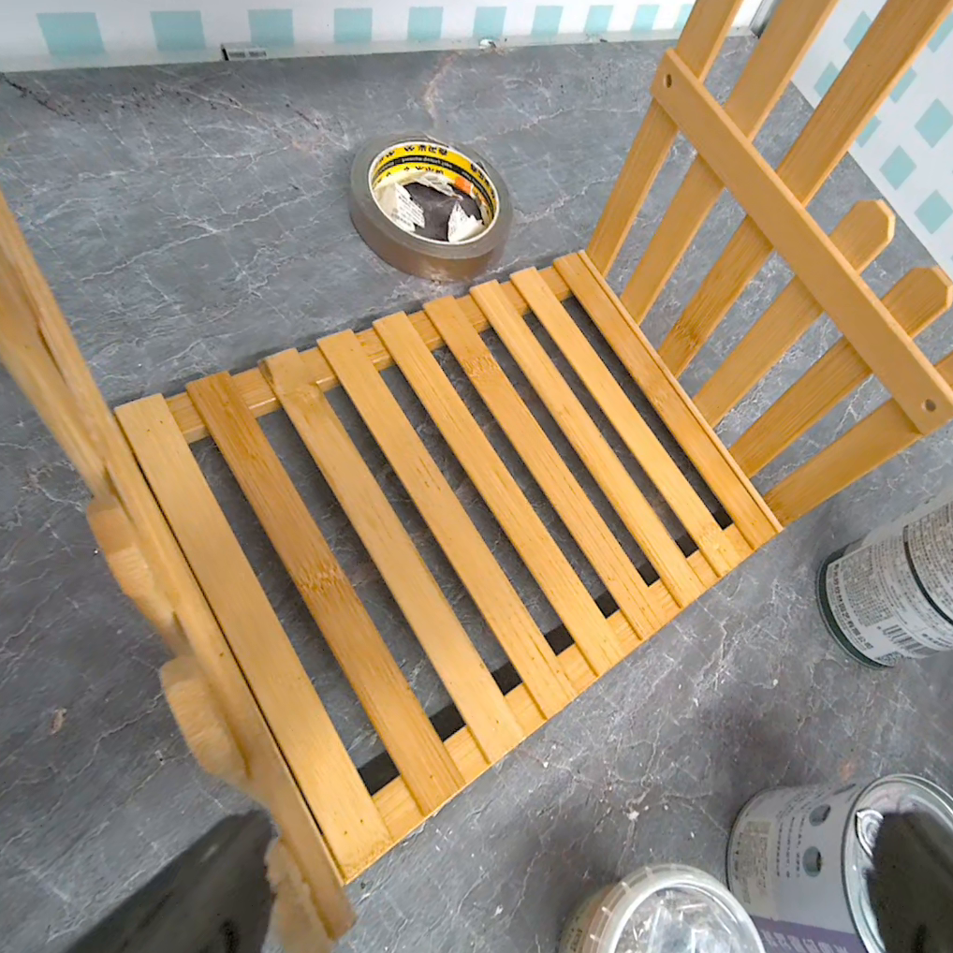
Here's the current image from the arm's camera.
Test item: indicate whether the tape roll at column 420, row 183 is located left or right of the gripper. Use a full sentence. Relative to the end effector, the tape roll at column 420, row 183 falls on the left.
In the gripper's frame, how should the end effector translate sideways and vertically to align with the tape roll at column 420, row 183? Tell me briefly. Go 92 mm to the left and 76 mm up.
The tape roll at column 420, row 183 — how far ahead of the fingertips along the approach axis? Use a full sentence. The tape roll at column 420, row 183 lies ahead of the gripper tips, along the gripper axis, by 384 mm.
